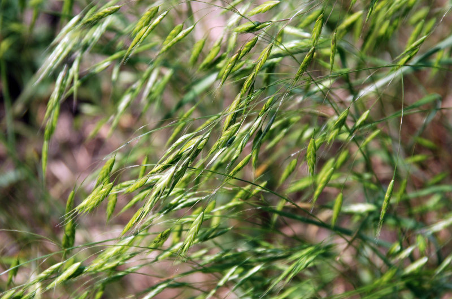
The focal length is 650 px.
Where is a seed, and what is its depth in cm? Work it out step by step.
Position in the image: (385, 206)
Opposite edges: (377, 238), (392, 179)
Span in the image = √((392 - 377)² + (238 - 179)²) = 61 px
Physical span ≈ 2.4 cm
Distance from the camera = focal length × physical span / span in the image = 650 × 2.4 / 61 = 25.6 cm
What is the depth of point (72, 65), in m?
0.296
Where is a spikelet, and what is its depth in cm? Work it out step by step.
Position in the image: (69, 223)
Opposite edges: (68, 247), (72, 190)
Span in the image = √((72 - 68)² + (247 - 190)²) = 57 px
Physical span ≈ 2.4 cm
Distance from the camera = focal length × physical span / span in the image = 650 × 2.4 / 57 = 27.4 cm
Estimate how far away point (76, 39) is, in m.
0.288
